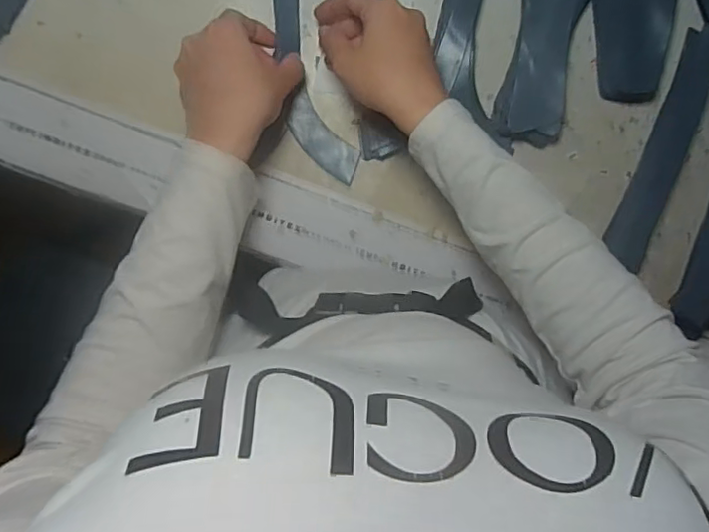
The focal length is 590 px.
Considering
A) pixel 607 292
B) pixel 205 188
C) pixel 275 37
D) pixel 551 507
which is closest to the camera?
pixel 551 507

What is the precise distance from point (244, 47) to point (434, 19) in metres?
0.156

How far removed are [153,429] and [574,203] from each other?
37.4 centimetres

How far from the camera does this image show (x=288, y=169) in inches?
18.41

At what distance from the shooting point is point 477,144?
339 mm

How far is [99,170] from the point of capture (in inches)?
18.57

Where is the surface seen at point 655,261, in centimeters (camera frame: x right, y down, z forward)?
(25.8, -0.4, 48.2)

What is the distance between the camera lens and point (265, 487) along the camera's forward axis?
0.188 metres

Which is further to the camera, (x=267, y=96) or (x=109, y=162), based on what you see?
(x=109, y=162)

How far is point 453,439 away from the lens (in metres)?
0.209

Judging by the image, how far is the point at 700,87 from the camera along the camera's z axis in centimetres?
43.0

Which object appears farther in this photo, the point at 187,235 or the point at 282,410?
the point at 187,235

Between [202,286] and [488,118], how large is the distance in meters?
0.251

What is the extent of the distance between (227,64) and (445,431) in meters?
0.278

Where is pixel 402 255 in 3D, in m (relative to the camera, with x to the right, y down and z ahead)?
(0.040, -0.010, 0.475)

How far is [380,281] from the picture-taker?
0.479m

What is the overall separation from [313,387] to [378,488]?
4.4cm

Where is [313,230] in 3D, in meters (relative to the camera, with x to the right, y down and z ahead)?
(-0.030, -0.030, 0.475)

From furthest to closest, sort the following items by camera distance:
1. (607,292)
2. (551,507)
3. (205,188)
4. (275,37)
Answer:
(275,37) > (205,188) > (607,292) > (551,507)

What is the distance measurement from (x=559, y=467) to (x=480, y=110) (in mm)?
323

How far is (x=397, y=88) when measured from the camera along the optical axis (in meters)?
0.353

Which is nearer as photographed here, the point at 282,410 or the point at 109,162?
the point at 282,410

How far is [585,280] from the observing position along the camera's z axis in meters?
0.334
